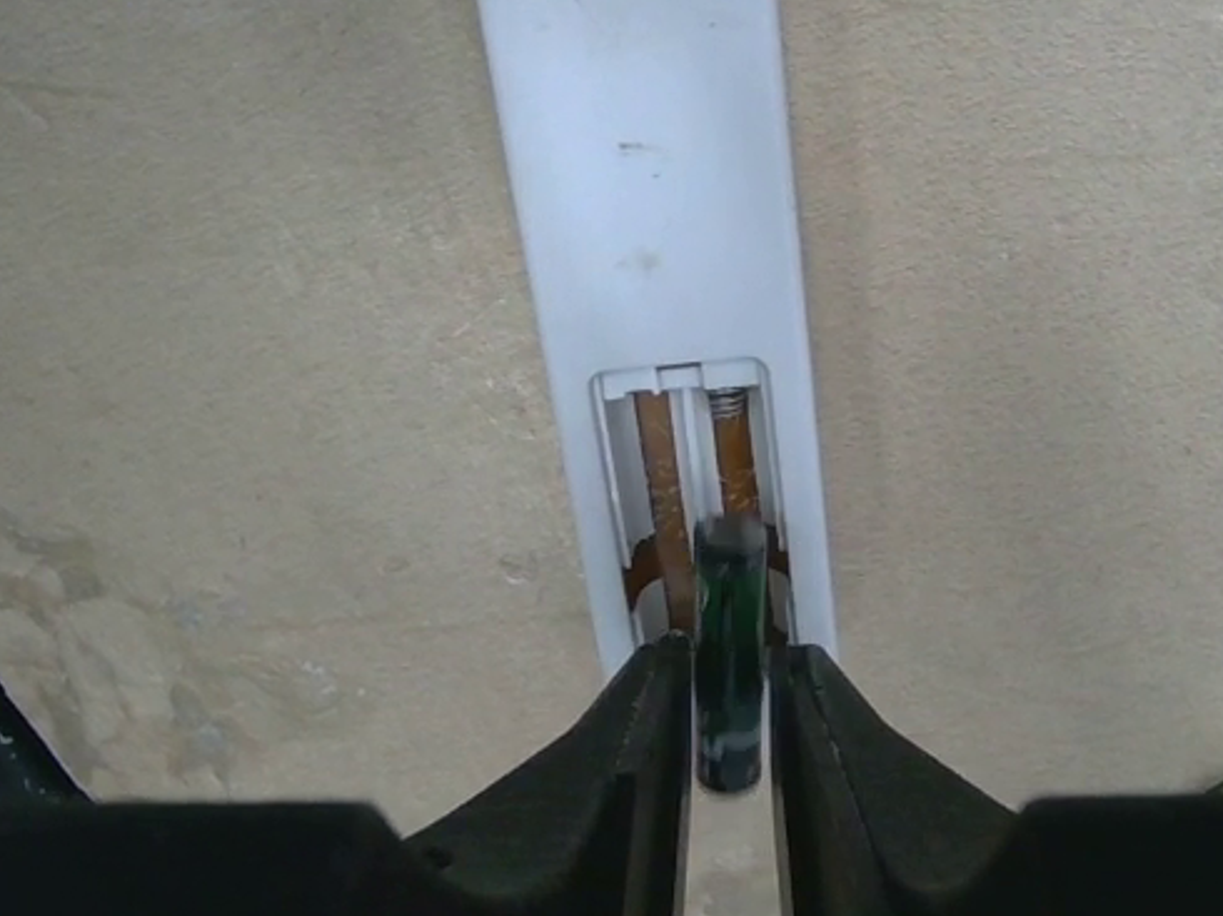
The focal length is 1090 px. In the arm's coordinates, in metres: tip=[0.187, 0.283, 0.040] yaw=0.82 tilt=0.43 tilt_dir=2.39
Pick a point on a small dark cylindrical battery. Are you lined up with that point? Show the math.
Small dark cylindrical battery: pixel (730, 632)
Going straight down, the gripper lands at: (733, 638)
Offset right in the image ≈ 0.000 m
Offset up in the image ≈ 0.004 m
Image right, in the arm's axes = (cos(yaw), sin(yaw)) = (cos(0.82), sin(0.82)) = (0.682, 0.731)
Image up, in the arm's axes = (-sin(yaw), cos(yaw)) = (-0.731, 0.682)
Move = offset right · image right + offset up · image up = 0.000 · (0.682, 0.731) + 0.004 · (-0.731, 0.682) = (-0.003, 0.003) m
New position = tip + move = (0.187, 0.283) + (-0.003, 0.003) = (0.184, 0.286) m
Distance to move = √((-0.003)² + 0.003²) = 0.004 m
Lined up (within 0.02 m)? 0.004 < 0.02, so yes
